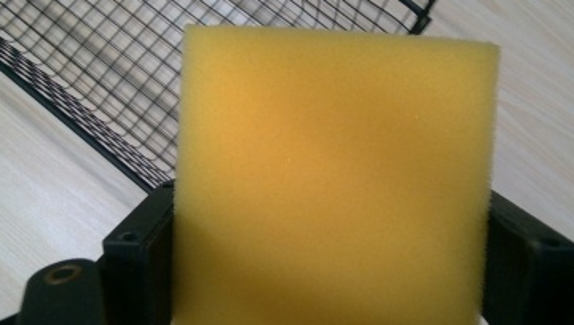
- camera proximity pixel x=284, y=83 vs pixel x=503, y=133: pixel x=284, y=83
- spatial distance pixel x=503, y=133 to the yellow sponge at x=334, y=195: 222 mm
- sensor-to-pixel x=7, y=297 distance: 217 mm
- farther one between the yellow sponge at x=334, y=195 and pixel x=115, y=72: pixel x=115, y=72
- viewer distance to pixel x=153, y=169: 225 mm
- measured depth of pixel x=397, y=184: 68 mm
- viewer distance to pixel x=112, y=289: 64 mm
- pixel x=153, y=169 to pixel x=7, y=297 dist: 123 mm
